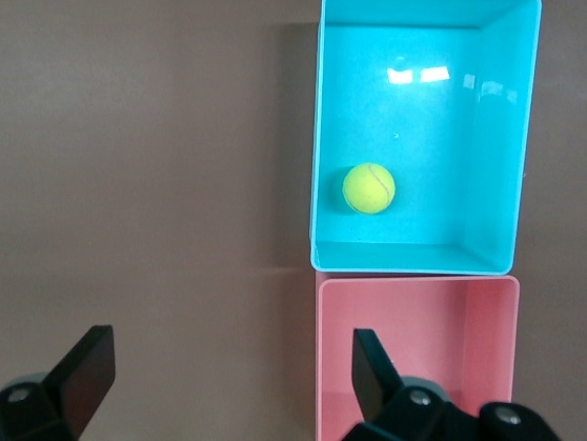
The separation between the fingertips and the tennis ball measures 0.37 metres.
